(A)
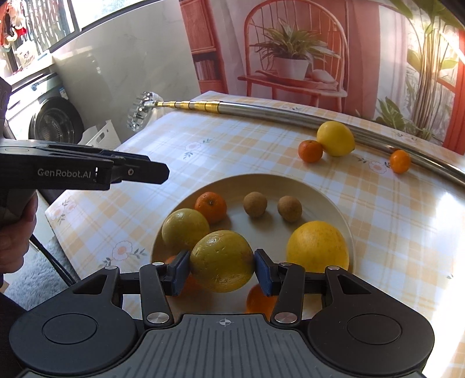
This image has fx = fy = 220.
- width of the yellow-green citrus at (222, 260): 3.7 cm
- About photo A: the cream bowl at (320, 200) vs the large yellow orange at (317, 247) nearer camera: the large yellow orange
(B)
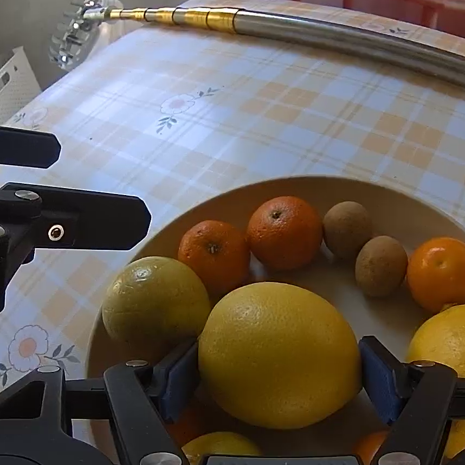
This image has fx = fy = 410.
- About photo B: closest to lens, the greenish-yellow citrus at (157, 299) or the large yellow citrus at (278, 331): the large yellow citrus
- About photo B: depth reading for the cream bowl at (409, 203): 20.4 cm
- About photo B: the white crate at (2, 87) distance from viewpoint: 89.4 cm
